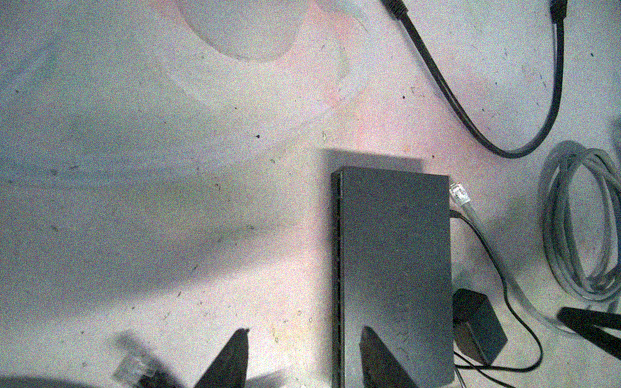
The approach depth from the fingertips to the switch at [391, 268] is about 0.07m.
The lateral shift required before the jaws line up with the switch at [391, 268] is 0.07m to the right.
